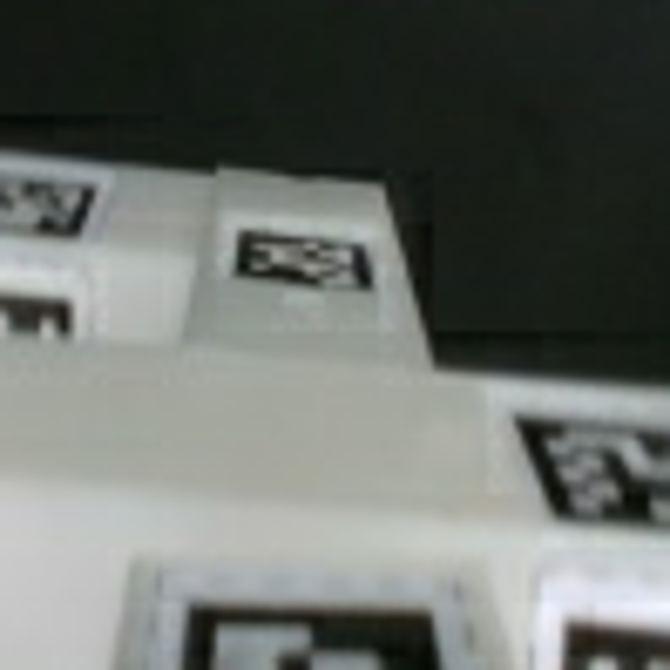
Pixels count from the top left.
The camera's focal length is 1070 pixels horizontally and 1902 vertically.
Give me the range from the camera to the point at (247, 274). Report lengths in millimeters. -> 156 mm
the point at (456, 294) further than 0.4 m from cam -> No
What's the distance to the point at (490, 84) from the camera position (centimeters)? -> 19.5 cm
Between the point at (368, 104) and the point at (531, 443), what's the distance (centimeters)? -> 8.2 cm
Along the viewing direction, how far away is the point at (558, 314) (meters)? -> 0.201 m
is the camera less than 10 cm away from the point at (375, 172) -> No
